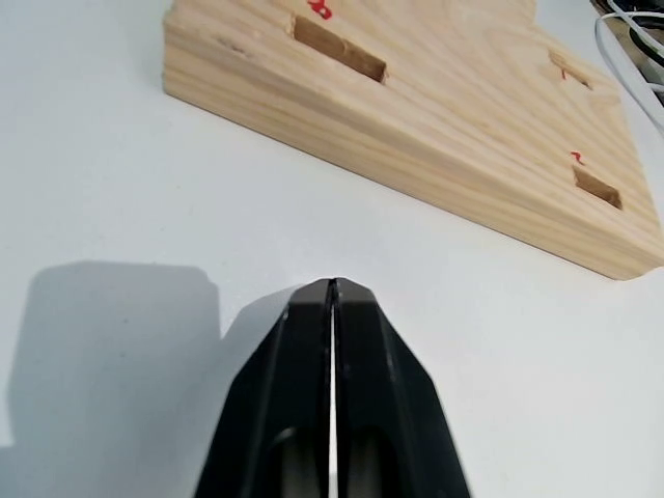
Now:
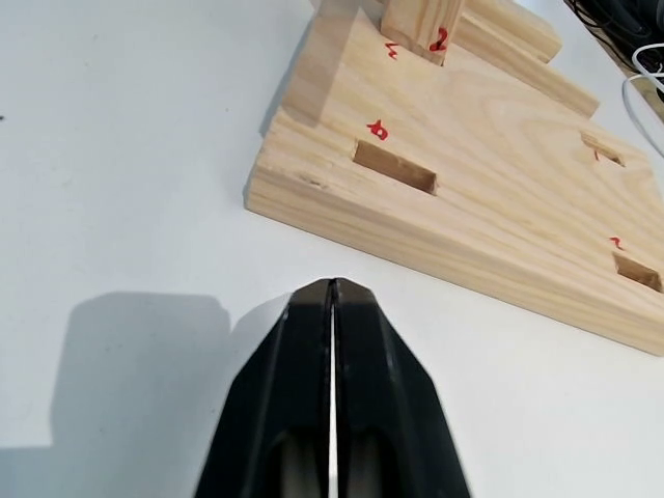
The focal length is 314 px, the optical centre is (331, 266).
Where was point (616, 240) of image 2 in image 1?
[577, 155]
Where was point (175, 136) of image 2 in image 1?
[86, 14]
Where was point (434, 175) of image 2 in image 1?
[384, 65]
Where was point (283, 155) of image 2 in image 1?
[200, 15]
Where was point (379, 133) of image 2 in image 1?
[321, 11]
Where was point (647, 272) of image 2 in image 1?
[607, 190]
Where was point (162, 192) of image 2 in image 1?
[65, 70]
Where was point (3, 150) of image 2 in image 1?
out of view
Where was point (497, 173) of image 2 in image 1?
[455, 73]
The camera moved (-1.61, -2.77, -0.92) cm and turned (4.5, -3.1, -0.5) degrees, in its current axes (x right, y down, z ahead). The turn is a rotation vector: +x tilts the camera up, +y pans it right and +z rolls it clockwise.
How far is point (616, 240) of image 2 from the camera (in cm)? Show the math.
Match in image 1: (577, 155)
Lens distortion: small
Corrected for the turn = (577, 155) rotated by (-4.5, 3.1, 0.5) degrees = (600, 180)
Disparity in y = 180 - 240 = -60 px
Pixels from centre = 180 - 266 = -86 px
Depth = (focal length * move down - pixels from centre * move ahead) / disparity = (314 * (-2.77) - (-86) * (-0.92)) / (-60) = (-869.78 - 79.12) / (-60) = -948.9 / (-60) = 15.8 cm
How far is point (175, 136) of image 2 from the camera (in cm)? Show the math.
Match in image 1: (86, 14)
Lens distortion: small
Corrected for the turn = (86, 14) rotated by (-4.5, 3.1, 0.5) degrees = (127, 59)
Disparity in y = 59 - 136 = -77 px
Pixels from centre = 59 - 266 = -207 px
Depth = (focal length * move down - pixels from centre * move ahead) / disparity = (314 * (-2.77) - (-207) * (-0.92)) / (-77) = (-869.78 - 190.44) / (-77) = -1060.22 / (-77) = 13.8 cm
